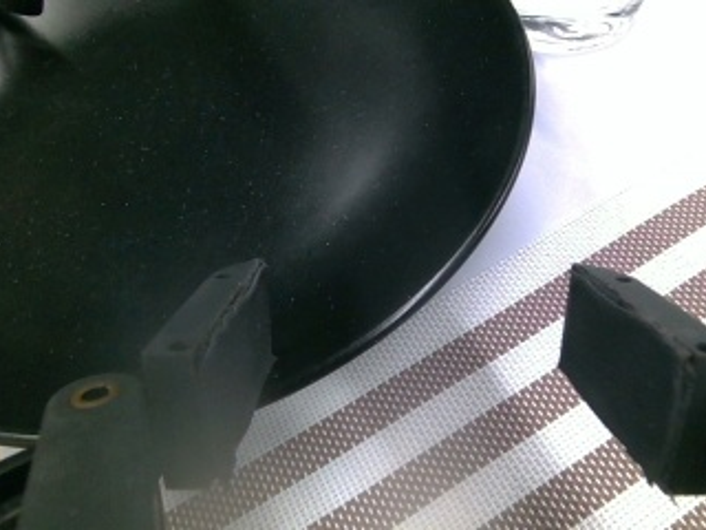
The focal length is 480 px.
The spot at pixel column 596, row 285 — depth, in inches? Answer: Roughly 3.4 inches.
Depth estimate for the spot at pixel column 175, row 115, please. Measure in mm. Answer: Roughly 188 millimetres.
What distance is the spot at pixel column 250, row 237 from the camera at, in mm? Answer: About 156 millimetres.
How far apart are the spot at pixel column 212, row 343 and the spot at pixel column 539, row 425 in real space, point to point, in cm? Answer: 10.0 centimetres
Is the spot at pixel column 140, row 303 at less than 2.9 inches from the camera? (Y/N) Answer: N
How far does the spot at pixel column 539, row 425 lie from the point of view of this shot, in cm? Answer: Roughly 13.1 centimetres.
